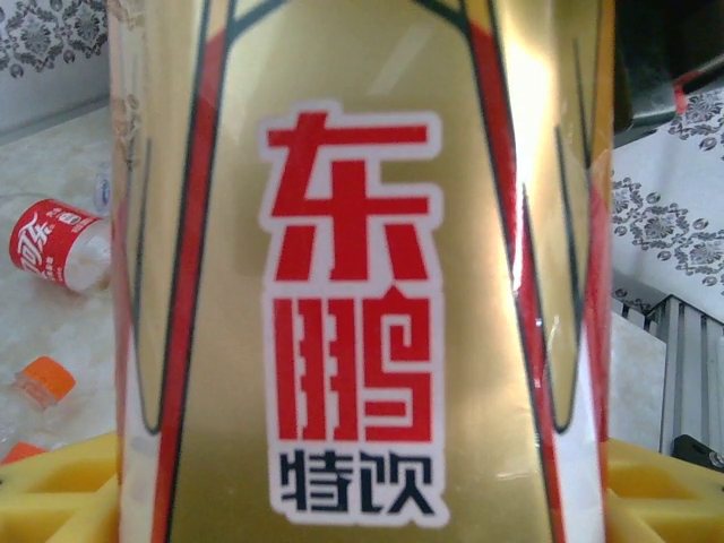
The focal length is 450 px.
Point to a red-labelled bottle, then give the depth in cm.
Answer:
(57, 242), 32.8 cm

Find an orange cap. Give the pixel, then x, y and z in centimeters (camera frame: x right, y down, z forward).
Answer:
[45, 379], at (-19.7, 6.7, 28.1)

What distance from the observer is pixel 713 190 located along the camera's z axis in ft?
1.565

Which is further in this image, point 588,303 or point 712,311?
point 712,311

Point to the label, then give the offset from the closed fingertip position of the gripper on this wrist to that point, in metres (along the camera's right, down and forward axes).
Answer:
[352,307], offset (-0.001, -0.030, -0.040)

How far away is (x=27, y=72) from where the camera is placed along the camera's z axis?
0.472 metres

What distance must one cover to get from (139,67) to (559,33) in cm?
5.4

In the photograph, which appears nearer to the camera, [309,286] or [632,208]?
[309,286]

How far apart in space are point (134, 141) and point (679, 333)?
0.637m

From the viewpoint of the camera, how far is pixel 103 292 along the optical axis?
0.375m

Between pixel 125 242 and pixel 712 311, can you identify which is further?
pixel 712 311

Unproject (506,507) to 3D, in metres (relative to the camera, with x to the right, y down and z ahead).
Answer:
(0.018, 0.028, 0.052)

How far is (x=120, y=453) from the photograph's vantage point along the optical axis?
0.061 meters

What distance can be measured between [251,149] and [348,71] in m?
0.015

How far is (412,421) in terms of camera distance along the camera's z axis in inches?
2.11

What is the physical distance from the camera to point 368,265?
5.4 centimetres

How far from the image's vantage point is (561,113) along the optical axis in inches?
2.18

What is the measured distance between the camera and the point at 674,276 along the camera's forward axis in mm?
548

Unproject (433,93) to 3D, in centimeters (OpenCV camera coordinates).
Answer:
(1.0, -2.2, 5.4)

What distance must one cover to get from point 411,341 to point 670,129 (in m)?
0.550
